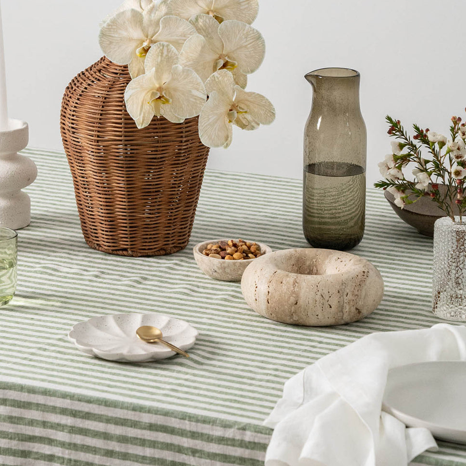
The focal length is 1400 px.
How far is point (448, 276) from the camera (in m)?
1.806
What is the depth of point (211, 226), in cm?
217.5
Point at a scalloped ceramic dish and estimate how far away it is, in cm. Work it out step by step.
Pixel: (126, 338)
Edge pixels: (70, 337), (196, 336)
Size in the image = √((196 - 70)² + (337 - 336)²) = 126 px
Physical size ≈ 15.8 cm
Distance = focal length × physical size / size in the image = 1400 × 15.8 / 126 = 175.6 cm
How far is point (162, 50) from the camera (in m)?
1.854
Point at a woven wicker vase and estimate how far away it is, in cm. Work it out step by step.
Pixel: (128, 167)
Edge pixels: (85, 71), (168, 253)
Size in the image = √((168 - 85)² + (253 - 71)²) = 200 px
Physical size ≈ 28.8 cm
Distance = focal length × physical size / size in the image = 1400 × 28.8 / 200 = 201.6 cm
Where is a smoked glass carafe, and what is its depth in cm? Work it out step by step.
Pixel: (333, 162)
Edge pixels: (333, 249), (335, 67)
Size in the image = √((335 - 333)² + (249 - 67)²) = 182 px
Physical size ≈ 25.9 cm
Distance = focal length × physical size / size in the image = 1400 × 25.9 / 182 = 199.2 cm
